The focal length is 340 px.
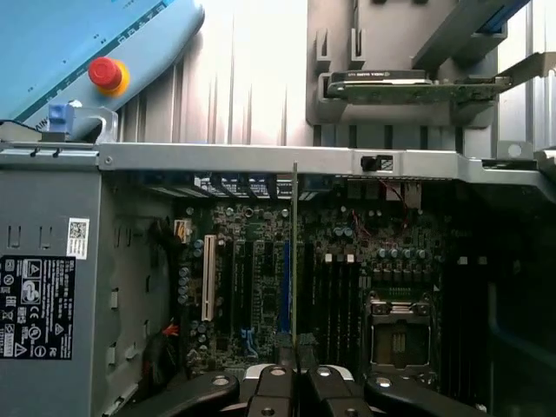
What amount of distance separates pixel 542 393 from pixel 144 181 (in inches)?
14.22

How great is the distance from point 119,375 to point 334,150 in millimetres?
221

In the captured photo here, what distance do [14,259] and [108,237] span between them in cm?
5.6

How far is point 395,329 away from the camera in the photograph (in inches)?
13.77

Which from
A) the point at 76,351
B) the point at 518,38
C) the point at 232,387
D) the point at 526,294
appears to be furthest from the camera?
the point at 518,38

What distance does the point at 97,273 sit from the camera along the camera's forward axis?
8.49 inches

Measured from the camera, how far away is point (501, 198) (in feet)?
0.92

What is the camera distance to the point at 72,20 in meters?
0.36

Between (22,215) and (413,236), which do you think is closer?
(22,215)

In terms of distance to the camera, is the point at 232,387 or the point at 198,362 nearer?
the point at 232,387

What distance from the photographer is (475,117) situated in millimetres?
377

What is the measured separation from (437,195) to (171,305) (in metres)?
0.30

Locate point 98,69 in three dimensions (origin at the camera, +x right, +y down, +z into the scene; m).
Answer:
(-0.174, -0.139, 0.330)

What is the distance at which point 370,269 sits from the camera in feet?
1.17

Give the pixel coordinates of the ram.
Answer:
(295, 253)

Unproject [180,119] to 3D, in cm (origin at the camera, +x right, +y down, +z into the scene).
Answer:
(-10.9, -10.5, 38.4)

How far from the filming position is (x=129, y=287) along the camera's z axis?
0.26 m

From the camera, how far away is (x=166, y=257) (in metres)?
0.34
